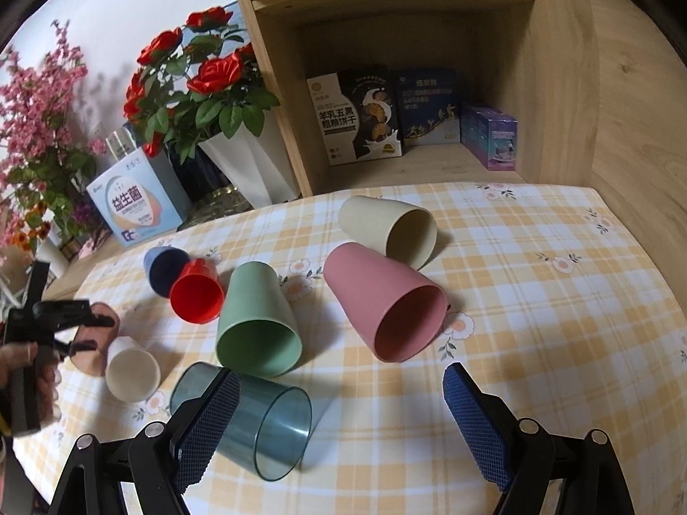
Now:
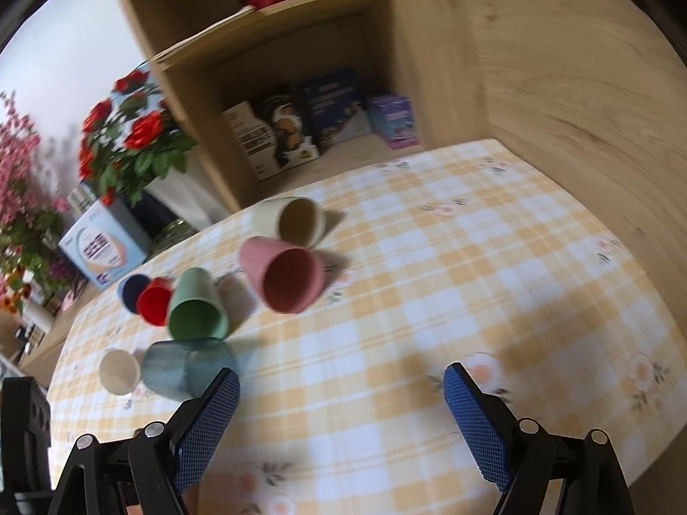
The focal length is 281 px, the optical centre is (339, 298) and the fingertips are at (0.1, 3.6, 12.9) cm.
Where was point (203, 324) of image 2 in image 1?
[261, 344]
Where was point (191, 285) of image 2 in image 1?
[257, 291]
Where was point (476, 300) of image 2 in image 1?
[594, 386]
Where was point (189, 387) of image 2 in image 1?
[255, 443]
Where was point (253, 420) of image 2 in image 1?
[327, 495]
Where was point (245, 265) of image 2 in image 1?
[334, 277]
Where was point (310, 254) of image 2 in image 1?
[441, 293]
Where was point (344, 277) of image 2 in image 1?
[460, 324]
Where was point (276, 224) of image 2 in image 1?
[387, 237]
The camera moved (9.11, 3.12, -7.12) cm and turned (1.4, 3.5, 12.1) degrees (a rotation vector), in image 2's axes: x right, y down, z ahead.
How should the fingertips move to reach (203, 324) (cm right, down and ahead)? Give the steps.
Same point in image 1: (261, 344)
Lens distortion: too large to triangulate
Depth ≈ 32.1 cm
Right of the camera ≈ -16.9 cm
Down from the camera ≈ 3.3 cm
From the fingertips = (right, down, depth) - fingertips = (-16.9, 3.3, 32.1) - (0.1, 3.6, 12.9) = (-17.0, -0.3, 19.2) cm
Is that point where the fingertips would close? no
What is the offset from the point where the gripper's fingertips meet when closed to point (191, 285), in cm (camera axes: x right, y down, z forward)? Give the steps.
Same point in image 1: (257, 291)
Lens distortion: too large to triangulate
Depth ≈ 29.2 cm
Right of the camera ≈ -17.1 cm
Down from the camera ≈ -1.5 cm
From the fingertips = (right, down, depth) - fingertips = (-17.1, -1.5, 29.2) - (0.1, 3.6, 12.9) = (-17.2, -5.1, 16.3) cm
Is that point where the fingertips would close? no
